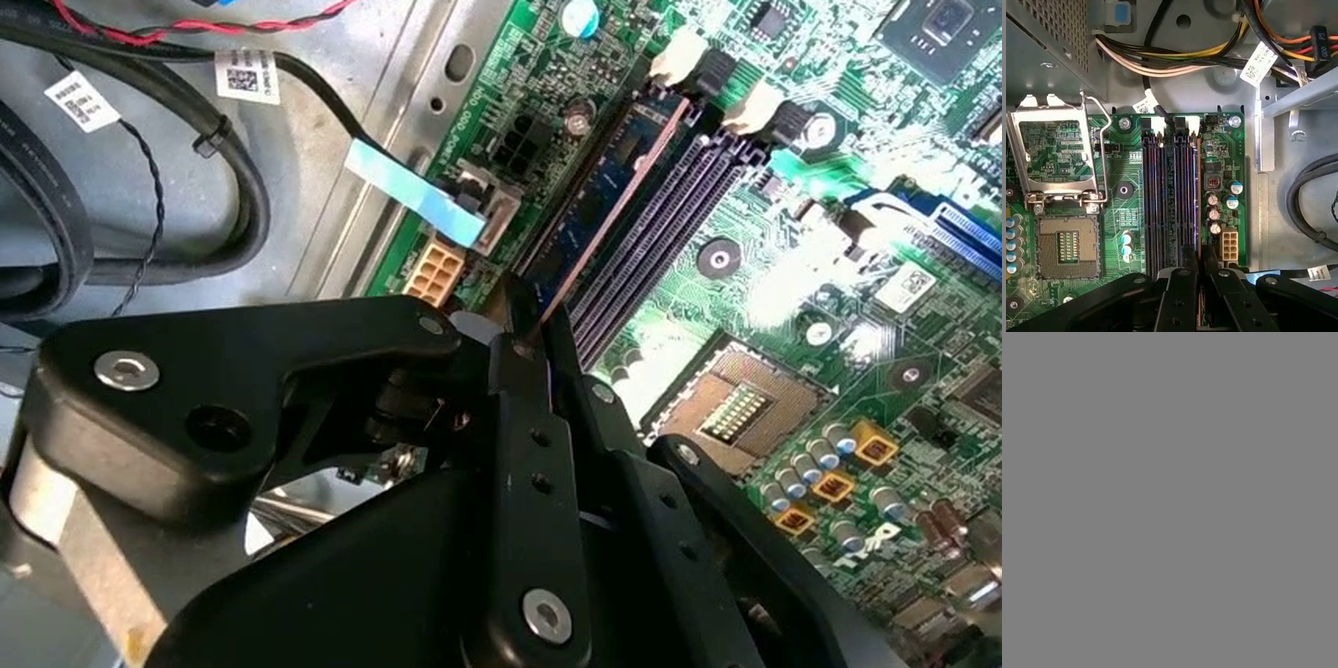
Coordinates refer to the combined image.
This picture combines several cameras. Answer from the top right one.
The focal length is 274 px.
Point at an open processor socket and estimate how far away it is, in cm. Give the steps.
Location: (1068, 243)
Opposite edges: (1067, 217), (1069, 279)
Size in the image = √((1069 − 1067)² + (279 − 217)²) = 62 px
Actual size ≈ 4.1 cm
Depth = focal length × actual size ÷ size in the image = 274 × 4.1 ÷ 62 = 18.1 cm
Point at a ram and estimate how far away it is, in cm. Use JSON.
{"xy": [1193, 199], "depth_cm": 17.2}
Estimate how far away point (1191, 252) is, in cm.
15.1
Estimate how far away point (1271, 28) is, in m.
0.16
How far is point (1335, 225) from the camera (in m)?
0.20
